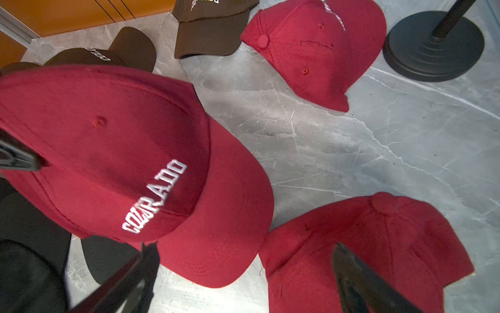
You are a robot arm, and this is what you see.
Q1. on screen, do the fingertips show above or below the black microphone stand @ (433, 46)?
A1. Below.

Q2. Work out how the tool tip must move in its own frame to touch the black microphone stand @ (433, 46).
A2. 0.265 metres right, 0.103 metres up and 0.224 metres forward.

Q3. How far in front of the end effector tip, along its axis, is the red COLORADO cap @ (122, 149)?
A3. 0.056 metres.

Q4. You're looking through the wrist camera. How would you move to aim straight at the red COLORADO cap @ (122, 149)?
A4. 0.094 metres left and 0.031 metres up.

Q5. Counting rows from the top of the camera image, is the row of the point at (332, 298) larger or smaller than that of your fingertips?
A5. Larger.

